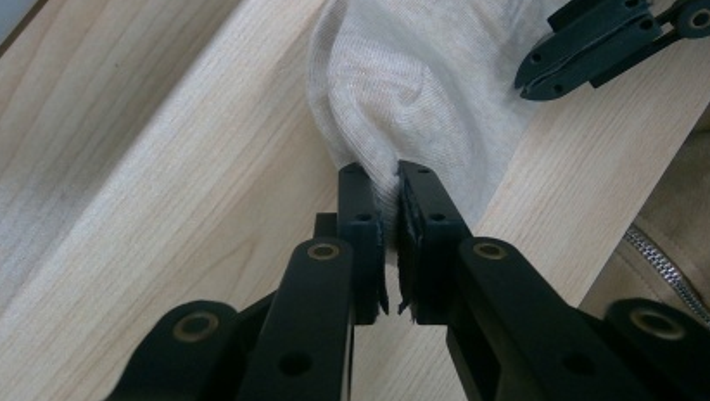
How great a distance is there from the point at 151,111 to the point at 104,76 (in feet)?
0.057

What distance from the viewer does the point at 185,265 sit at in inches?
5.02

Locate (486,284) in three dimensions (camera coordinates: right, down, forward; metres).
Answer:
(0.023, 0.015, 0.065)

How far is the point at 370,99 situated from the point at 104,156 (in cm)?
8.8

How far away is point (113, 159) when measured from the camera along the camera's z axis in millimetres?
122

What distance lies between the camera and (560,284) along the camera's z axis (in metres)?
0.155

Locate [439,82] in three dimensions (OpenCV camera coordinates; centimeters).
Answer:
(2.8, -3.9, 12.3)

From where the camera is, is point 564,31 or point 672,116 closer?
point 564,31

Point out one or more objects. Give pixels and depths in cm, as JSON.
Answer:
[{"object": "fabric", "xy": [405, 76], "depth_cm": 11.6}]

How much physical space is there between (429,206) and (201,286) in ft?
0.284

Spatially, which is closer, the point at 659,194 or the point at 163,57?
the point at 163,57

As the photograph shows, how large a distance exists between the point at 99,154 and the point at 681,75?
232 mm

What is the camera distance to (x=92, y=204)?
121 mm

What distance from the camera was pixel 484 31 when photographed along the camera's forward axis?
0.438 feet

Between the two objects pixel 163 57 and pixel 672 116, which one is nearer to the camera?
pixel 163 57

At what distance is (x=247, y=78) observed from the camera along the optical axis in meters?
0.128

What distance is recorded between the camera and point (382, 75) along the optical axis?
113mm

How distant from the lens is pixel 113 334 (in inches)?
4.90
